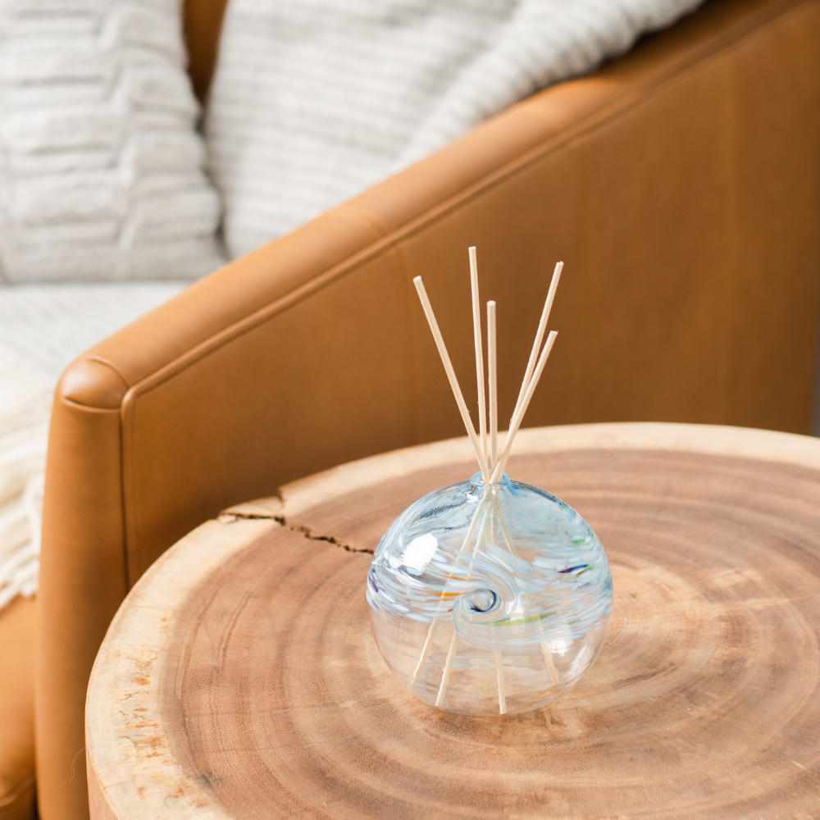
The glass orb diffuser located at (489, 566) and the point at (22, 564) sit about thirty-seven centimetres from each other.
The distance of the point at (756, 630) from the point at (304, 435) is about thirty centimetres.
As far as I can tell, the glass orb diffuser located at (489, 566) is fifty-eight centimetres from the camera.
As the crow flies, the point at (640, 465) to the reed diffuser stick located at (480, 440) is twenty-one centimetres.
The distance from the camera to the reed diffuser stick located at (480, 440) is sixty-one centimetres.
The point at (756, 630) lies at roughly sixty-five centimetres from the camera.
The picture puts the point at (22, 564) at a depth of eighty-four centimetres.
The camera sees the point at (640, 465) at a depth of seventy-nine centimetres.
